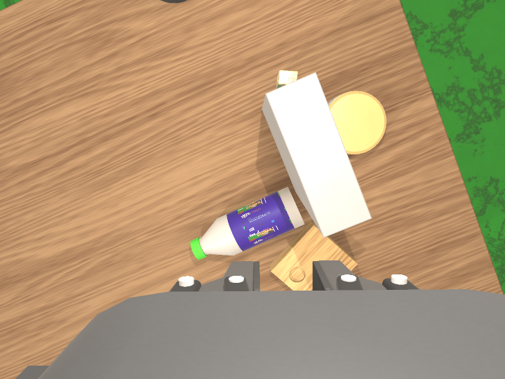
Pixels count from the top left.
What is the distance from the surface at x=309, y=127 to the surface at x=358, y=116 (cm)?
23.6

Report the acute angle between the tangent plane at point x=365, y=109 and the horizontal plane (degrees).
0

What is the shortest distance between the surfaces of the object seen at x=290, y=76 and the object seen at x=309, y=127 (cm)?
0.9

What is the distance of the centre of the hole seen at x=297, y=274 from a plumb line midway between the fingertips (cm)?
15.7

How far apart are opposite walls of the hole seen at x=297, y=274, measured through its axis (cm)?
2.4

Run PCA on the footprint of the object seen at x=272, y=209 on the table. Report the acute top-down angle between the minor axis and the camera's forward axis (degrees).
25

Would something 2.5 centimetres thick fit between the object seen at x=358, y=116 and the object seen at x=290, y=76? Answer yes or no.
yes

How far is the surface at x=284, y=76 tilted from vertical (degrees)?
90

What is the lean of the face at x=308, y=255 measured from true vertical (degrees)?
90

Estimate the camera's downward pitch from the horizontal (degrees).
81

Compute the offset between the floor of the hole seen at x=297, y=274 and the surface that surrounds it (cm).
0.5

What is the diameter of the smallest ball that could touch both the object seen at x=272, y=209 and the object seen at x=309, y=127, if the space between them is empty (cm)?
0.8

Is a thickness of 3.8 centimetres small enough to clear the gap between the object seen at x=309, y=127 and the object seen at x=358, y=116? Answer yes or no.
no

